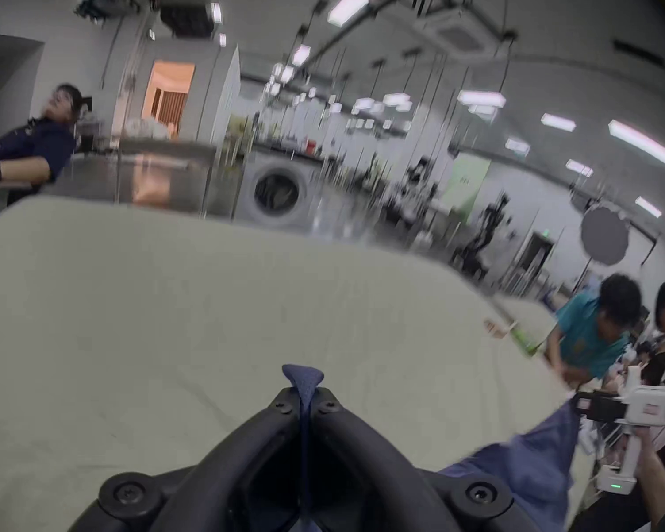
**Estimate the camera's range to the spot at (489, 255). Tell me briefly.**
Estimated at 4.2 metres.

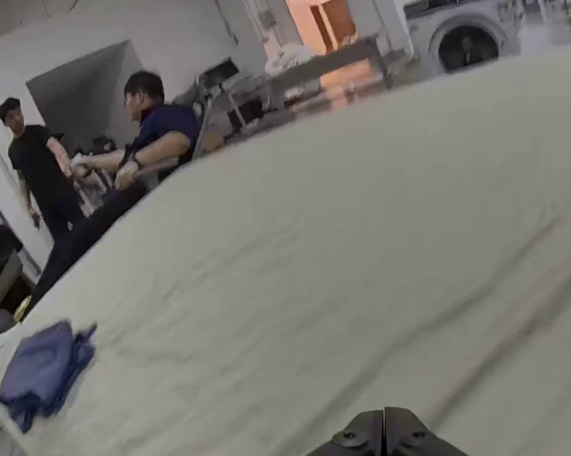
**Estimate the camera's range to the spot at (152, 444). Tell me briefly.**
Estimated at 0.3 metres.

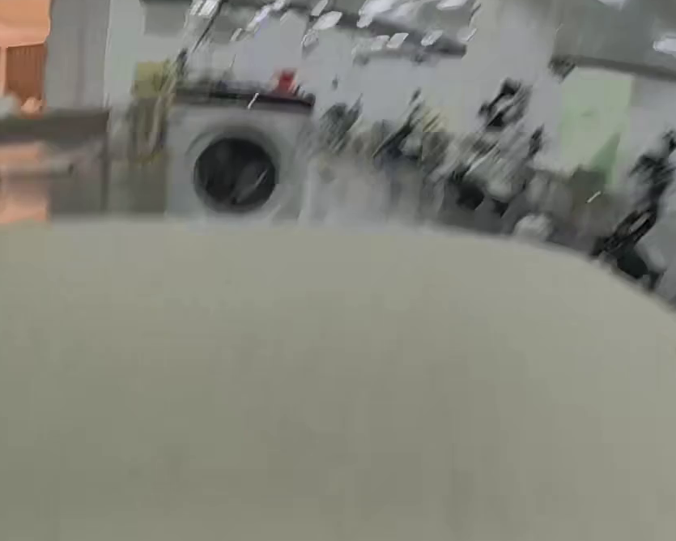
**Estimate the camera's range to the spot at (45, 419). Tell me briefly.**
Estimated at 0.3 metres.

